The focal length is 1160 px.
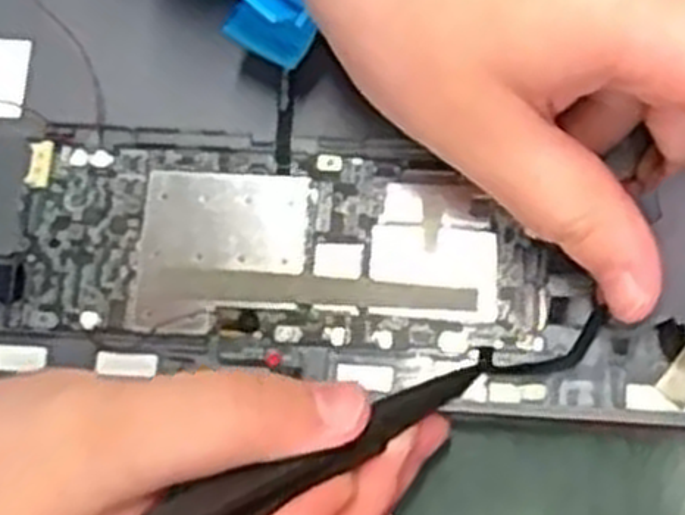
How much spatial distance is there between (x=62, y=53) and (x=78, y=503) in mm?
122

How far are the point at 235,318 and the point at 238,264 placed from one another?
13 millimetres

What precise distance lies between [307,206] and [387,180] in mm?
20

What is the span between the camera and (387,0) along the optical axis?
218 mm

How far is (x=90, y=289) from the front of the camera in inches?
10.98

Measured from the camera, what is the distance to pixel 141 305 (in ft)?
0.90

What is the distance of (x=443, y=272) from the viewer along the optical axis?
10.70 inches

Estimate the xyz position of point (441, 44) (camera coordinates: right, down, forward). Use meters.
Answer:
(0.019, -0.040, 0.215)

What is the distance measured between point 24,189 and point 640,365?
5.99 inches

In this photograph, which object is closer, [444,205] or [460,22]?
[460,22]

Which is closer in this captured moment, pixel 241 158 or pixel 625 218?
pixel 625 218

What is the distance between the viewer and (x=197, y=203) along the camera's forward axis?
10.98 inches

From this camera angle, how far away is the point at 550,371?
0.27 metres

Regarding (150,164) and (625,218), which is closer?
(625,218)

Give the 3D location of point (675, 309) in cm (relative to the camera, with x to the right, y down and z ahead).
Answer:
(6.8, 1.1, 23.3)

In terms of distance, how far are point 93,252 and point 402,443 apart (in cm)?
8.8

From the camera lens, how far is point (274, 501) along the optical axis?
0.747 feet

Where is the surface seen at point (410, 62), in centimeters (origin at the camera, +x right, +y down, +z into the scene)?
(1.3, -3.8, 22.2)

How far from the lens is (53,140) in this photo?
286 millimetres

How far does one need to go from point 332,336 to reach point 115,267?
0.05 m

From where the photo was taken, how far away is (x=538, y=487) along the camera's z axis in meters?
0.29
